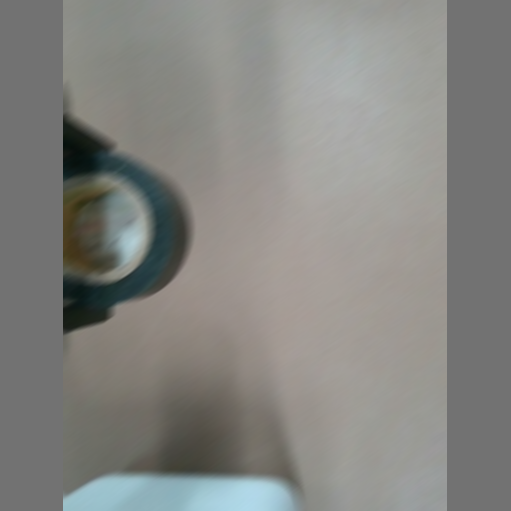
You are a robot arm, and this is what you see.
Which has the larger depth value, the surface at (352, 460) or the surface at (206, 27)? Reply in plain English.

Between the surface at (352, 460) and the surface at (206, 27), the object deeper in the scene is the surface at (206, 27).

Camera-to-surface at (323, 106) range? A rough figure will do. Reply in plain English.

The surface at (323, 106) is at a depth of 302 millimeters.

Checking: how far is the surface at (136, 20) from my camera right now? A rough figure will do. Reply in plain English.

The surface at (136, 20) appears at a camera distance of 343 millimeters.

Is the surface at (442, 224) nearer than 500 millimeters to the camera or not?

yep

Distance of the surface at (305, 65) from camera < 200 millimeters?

nope

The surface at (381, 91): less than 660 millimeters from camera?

yep

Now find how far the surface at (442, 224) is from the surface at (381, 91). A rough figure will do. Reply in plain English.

distance from the surface at (381, 91) to the surface at (442, 224) is roughly 100 millimeters

